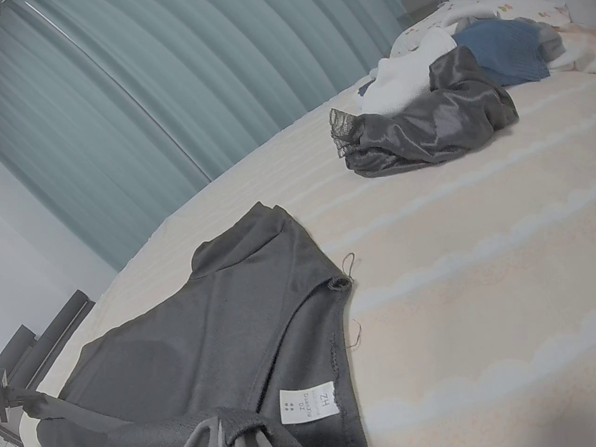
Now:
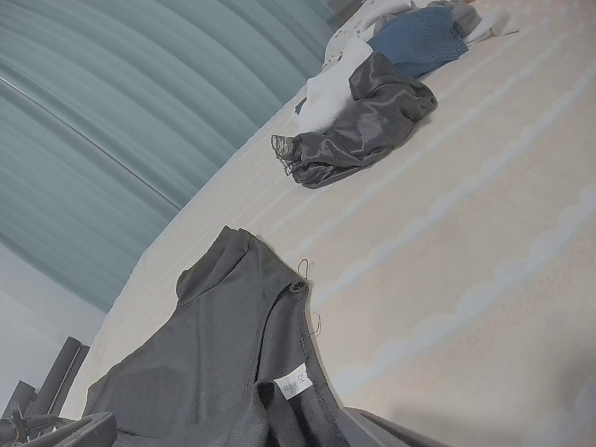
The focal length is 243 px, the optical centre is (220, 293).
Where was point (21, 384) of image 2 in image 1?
[22, 329]
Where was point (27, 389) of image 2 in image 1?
[28, 335]
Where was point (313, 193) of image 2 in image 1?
[367, 181]
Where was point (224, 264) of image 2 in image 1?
[250, 241]
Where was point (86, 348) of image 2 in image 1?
[91, 303]
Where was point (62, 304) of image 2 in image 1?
[76, 257]
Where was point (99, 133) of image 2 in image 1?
[142, 90]
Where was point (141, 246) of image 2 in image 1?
[165, 212]
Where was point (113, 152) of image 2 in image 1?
[153, 112]
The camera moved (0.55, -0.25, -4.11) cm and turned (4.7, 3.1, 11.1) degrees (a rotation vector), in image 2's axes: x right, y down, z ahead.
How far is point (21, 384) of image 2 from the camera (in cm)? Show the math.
Same point in image 1: (22, 329)
Lens distortion: too large to triangulate
Depth: about 173.5 cm
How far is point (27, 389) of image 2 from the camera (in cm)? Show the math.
Same point in image 1: (28, 335)
Lens distortion: too large to triangulate
Depth: about 174.5 cm
